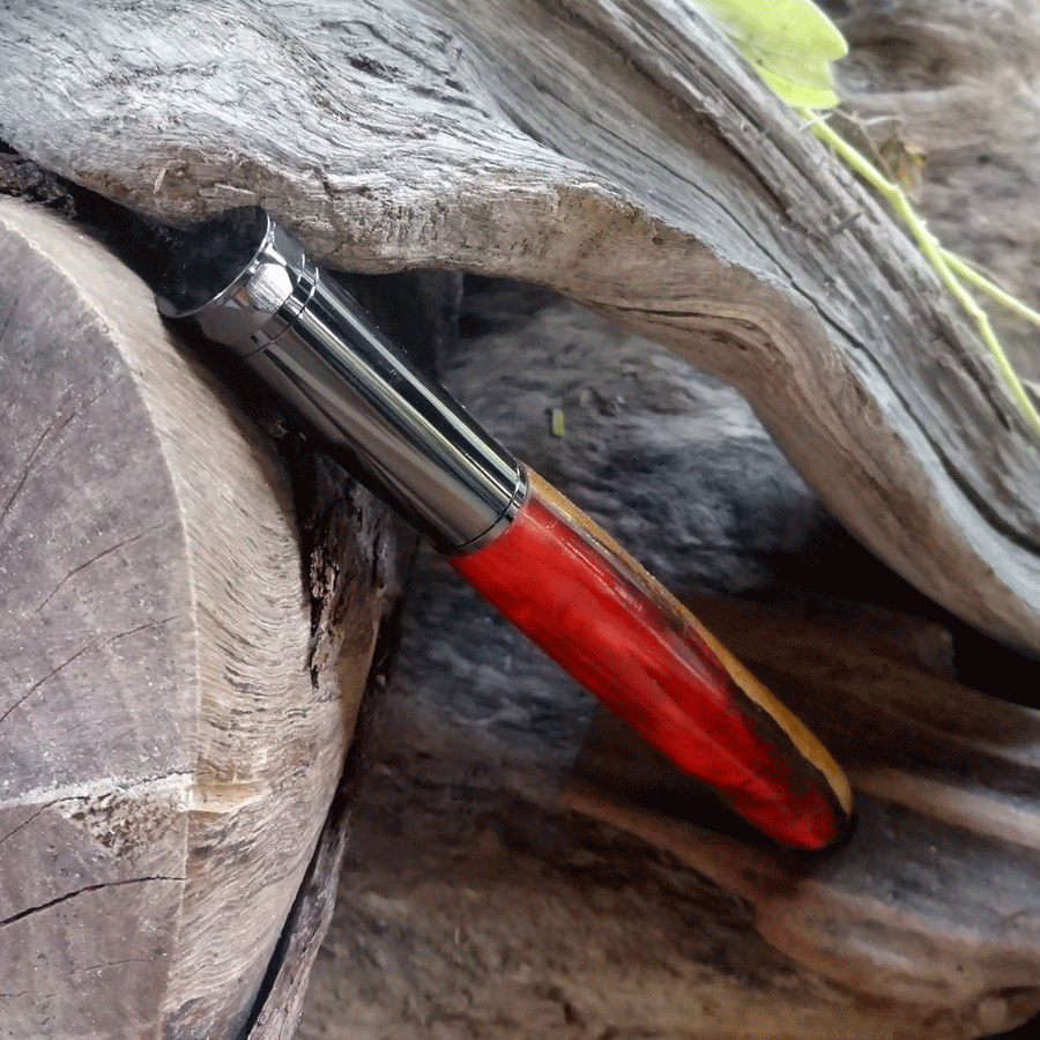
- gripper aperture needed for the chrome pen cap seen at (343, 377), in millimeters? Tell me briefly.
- Maybe 15 mm.
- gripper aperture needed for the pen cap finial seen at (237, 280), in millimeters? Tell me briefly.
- Maybe 18 mm.
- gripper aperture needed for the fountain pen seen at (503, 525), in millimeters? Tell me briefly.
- Maybe 17 mm.
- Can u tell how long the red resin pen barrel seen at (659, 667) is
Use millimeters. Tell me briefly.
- My estimate is 70 mm.
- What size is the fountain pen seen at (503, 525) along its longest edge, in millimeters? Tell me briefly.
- About 125 mm.
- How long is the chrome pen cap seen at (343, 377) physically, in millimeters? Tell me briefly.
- Around 57 mm, longest side.
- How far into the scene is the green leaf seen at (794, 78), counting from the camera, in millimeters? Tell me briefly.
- Roughly 265 mm.
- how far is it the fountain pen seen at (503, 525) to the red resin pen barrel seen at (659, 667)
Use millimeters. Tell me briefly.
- I get 39 mm.
